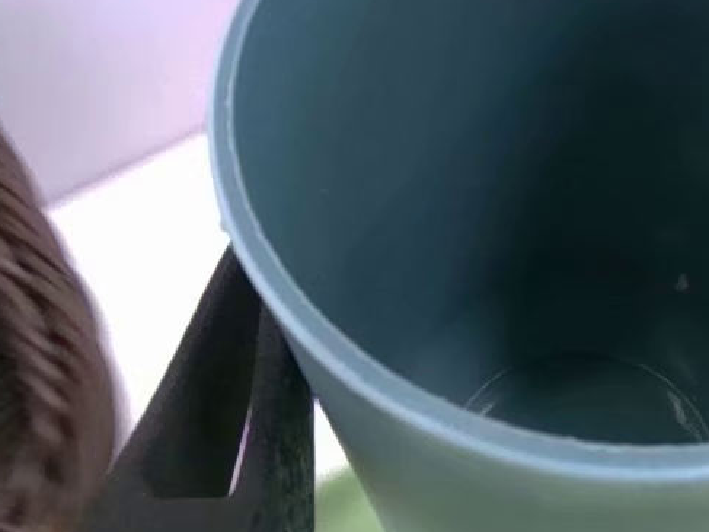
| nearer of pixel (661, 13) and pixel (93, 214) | Pixel (661, 13). |
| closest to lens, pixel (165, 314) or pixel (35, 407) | Pixel (35, 407). |
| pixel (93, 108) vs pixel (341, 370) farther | Pixel (93, 108). |
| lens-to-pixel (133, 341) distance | 33.2 centimeters. |
